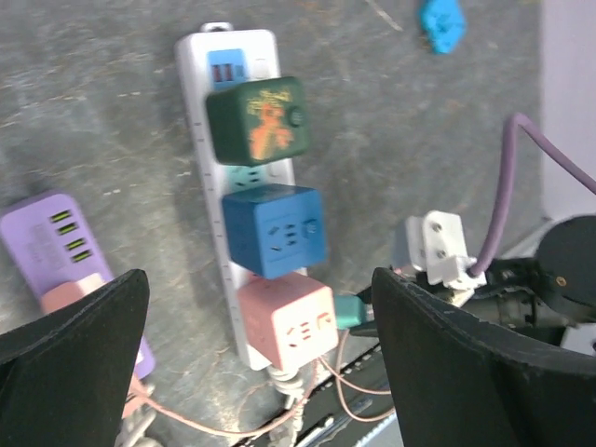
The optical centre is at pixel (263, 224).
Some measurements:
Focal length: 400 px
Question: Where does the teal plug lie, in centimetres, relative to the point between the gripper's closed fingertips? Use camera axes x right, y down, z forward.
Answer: [8.6, 6.2, 24.7]

